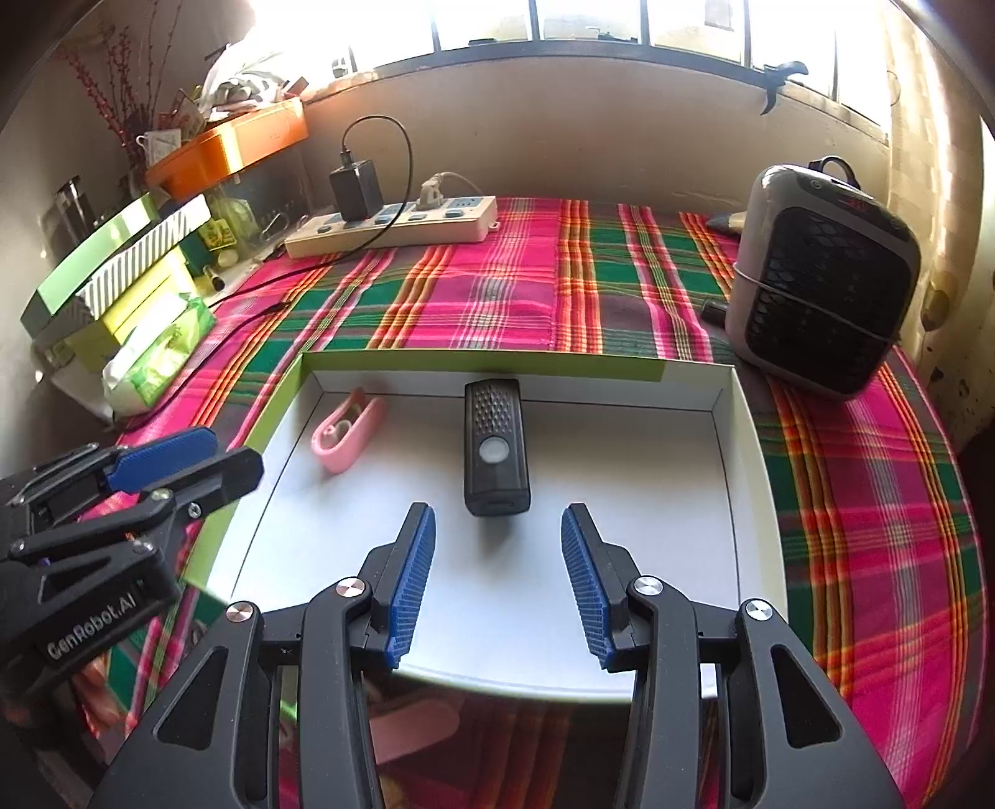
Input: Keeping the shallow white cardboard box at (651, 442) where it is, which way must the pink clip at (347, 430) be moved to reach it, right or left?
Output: Right.
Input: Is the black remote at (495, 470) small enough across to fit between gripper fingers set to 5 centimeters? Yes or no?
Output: Yes.
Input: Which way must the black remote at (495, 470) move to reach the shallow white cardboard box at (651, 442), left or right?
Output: Right.
